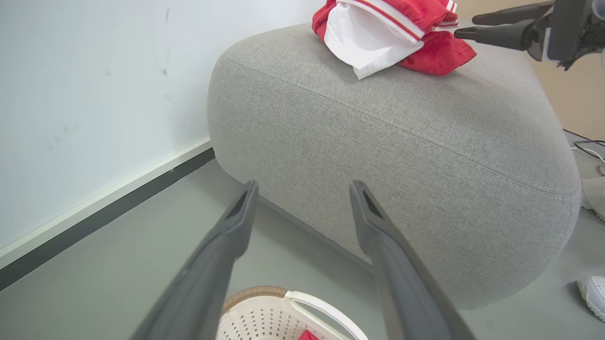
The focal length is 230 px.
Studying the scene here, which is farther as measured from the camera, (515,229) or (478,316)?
(478,316)

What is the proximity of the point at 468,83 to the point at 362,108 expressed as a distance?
0.550ft

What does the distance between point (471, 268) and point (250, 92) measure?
36.9 cm

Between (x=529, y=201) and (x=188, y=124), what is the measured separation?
59.6 centimetres

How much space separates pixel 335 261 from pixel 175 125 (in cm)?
45.3

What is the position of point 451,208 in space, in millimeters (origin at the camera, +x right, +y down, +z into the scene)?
(164, 32, 249)

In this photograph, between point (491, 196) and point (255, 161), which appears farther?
point (255, 161)

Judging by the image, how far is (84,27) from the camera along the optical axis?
0.978 feet

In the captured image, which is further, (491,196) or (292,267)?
(292,267)

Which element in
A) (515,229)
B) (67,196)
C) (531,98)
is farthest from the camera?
(67,196)

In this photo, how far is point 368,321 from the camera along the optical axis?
40.0cm

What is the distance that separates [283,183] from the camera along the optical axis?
1.209 feet

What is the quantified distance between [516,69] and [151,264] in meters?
0.758

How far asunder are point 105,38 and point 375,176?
44.5 centimetres

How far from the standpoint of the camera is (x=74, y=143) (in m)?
0.350

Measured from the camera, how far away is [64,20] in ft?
0.906

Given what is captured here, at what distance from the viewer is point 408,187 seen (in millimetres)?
264

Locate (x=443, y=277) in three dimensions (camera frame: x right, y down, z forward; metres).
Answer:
(0.184, 0.129, 0.292)

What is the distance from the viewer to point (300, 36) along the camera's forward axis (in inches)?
14.48

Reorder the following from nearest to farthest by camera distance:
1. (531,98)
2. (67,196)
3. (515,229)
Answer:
(515,229) < (531,98) < (67,196)

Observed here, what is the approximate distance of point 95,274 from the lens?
1.258ft

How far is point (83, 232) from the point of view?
41.7cm

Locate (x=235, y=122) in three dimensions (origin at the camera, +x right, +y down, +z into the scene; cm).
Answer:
(-10.9, -9.1, 36.1)
